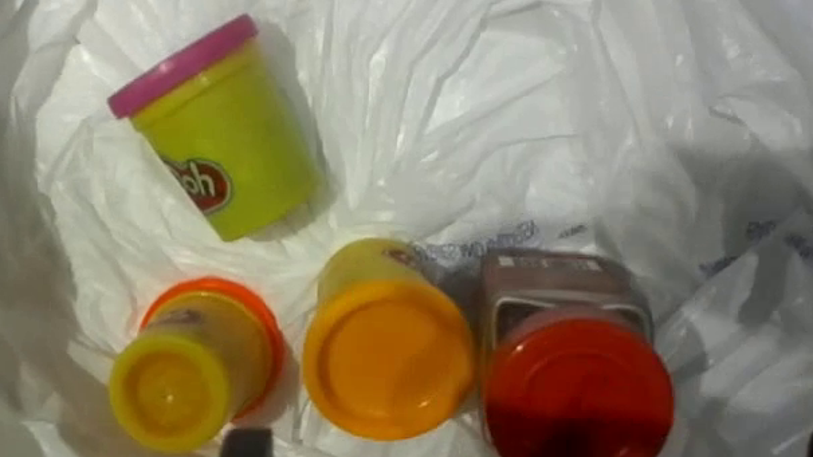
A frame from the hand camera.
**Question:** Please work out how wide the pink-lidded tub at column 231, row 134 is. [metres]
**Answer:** Roughly 0.042 metres

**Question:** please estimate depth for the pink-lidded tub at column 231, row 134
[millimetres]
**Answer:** Roughly 286 millimetres

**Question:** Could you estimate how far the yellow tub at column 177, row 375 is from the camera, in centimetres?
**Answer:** Roughly 29.2 centimetres

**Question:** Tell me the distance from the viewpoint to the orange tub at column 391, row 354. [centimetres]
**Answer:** Roughly 27.7 centimetres

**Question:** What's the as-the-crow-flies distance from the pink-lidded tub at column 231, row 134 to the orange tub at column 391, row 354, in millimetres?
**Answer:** Roughly 79 millimetres

